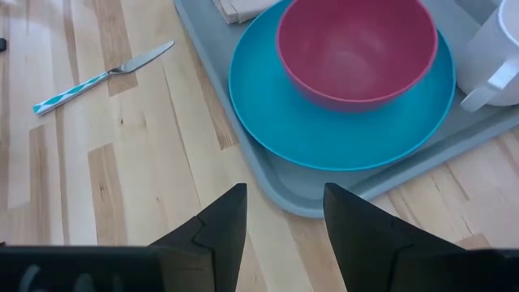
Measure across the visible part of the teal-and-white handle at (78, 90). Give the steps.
Actual span ≈ 11.7 cm
Edges: (34, 111), (107, 77)
Span in the image = sqrt((107 - 34)^2 + (111 - 77)^2) = 81 px
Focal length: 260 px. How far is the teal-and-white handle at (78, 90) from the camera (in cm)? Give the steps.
Depth = focal length * actual span / span in the image = 260 * 11.7 / 81 = 37.6 cm
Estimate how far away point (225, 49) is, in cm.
38.2
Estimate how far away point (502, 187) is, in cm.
27.5
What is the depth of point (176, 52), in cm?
39.6
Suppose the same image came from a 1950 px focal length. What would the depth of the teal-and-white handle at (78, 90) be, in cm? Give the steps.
Depth = focal length * actual span / span in the image = 1950 * 11.7 / 81 = 281.7 cm
